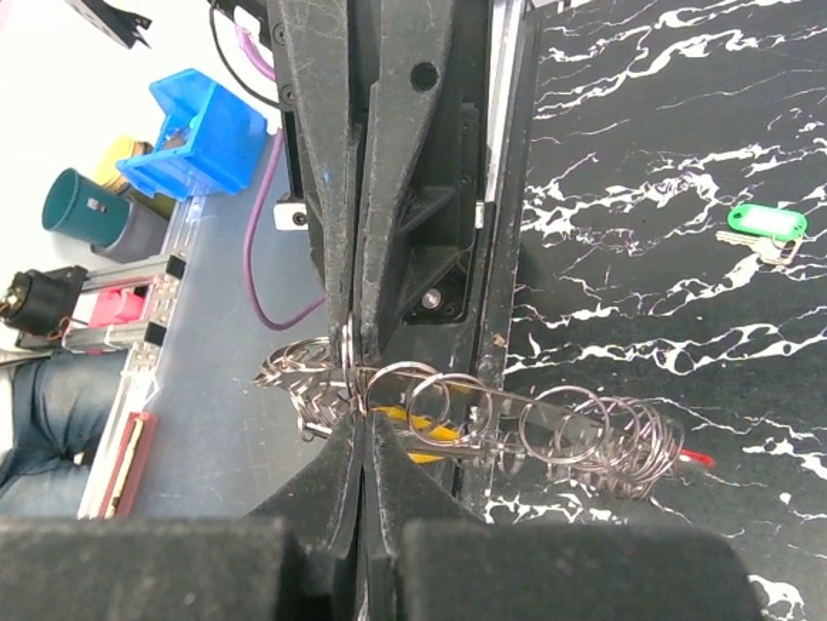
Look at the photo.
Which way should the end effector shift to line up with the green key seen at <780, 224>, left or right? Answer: Right
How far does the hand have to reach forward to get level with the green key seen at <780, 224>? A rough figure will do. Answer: 0.24 m
